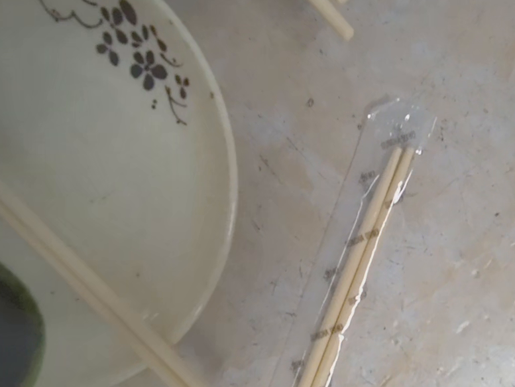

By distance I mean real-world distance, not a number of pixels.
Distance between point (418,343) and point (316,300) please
~45 mm
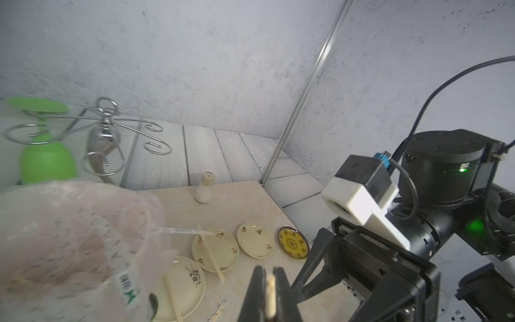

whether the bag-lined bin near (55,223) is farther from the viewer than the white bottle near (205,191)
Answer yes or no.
no
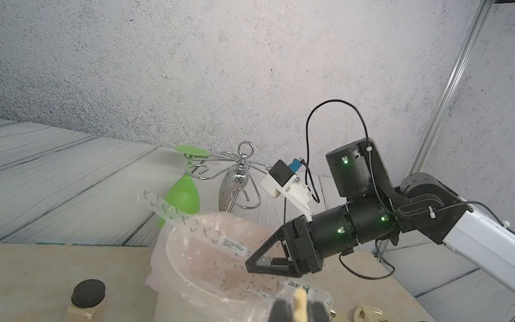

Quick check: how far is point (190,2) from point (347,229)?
~533 mm
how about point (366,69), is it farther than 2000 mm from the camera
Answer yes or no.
no
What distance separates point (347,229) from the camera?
~363 mm
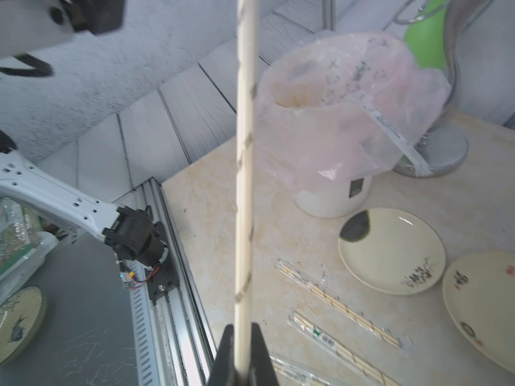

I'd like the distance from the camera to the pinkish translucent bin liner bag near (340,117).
~268 mm
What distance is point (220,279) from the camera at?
~429 mm
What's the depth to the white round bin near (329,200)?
~403 mm
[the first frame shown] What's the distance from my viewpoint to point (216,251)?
~167 mm
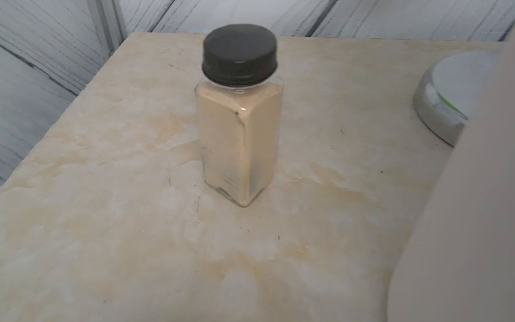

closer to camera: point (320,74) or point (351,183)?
point (351,183)
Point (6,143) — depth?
~274 mm
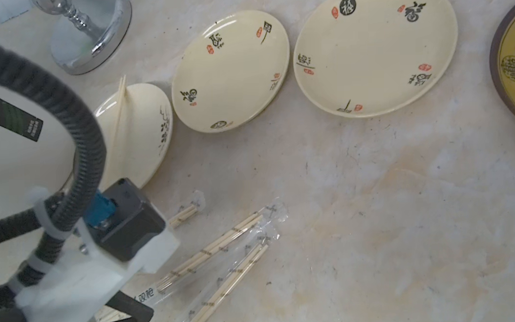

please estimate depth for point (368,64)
~302 mm
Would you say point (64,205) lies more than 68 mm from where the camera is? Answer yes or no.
yes
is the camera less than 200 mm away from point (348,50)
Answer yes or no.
no
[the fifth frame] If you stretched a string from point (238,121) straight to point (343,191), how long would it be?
~107 mm
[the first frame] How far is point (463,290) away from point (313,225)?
~64 mm
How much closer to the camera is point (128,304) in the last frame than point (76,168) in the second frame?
132 mm
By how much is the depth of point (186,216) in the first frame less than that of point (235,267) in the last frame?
122 mm
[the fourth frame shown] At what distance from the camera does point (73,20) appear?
~123 mm
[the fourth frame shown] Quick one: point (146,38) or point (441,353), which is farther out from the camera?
point (146,38)
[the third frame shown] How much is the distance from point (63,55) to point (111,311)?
~463 mm
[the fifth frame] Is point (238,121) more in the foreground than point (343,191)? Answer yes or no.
yes
